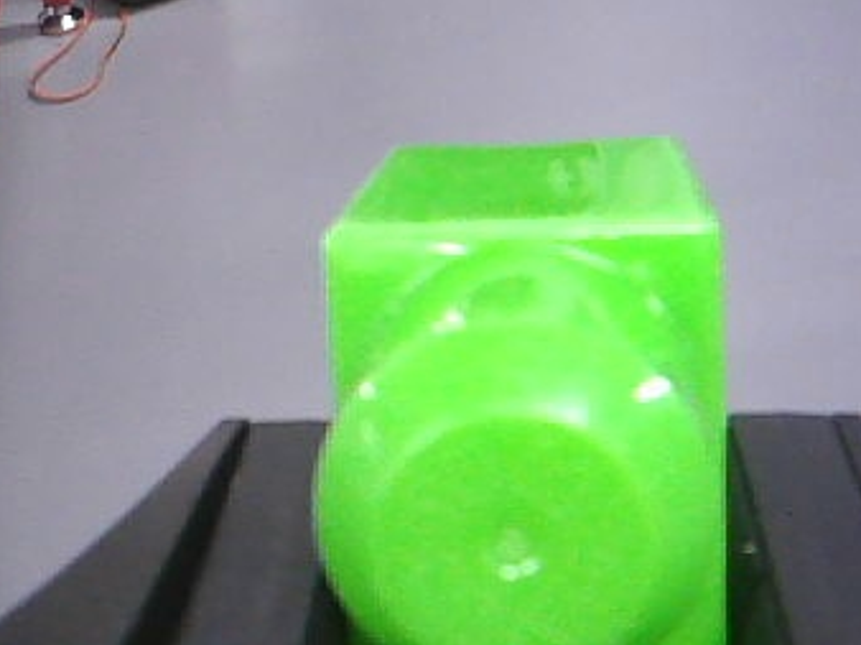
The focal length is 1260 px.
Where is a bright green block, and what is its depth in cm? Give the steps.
Pixel: (523, 511)
Endpoints: (319, 475), (724, 475)
Apparent size = 724 - 319 = 405 px
True size ~ 2.9 cm
Distance = focal length * true size / apparent size = 1260 * 2.9 / 405 = 9.0 cm
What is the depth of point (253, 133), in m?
1.953
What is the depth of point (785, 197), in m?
1.846
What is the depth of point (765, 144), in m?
1.947
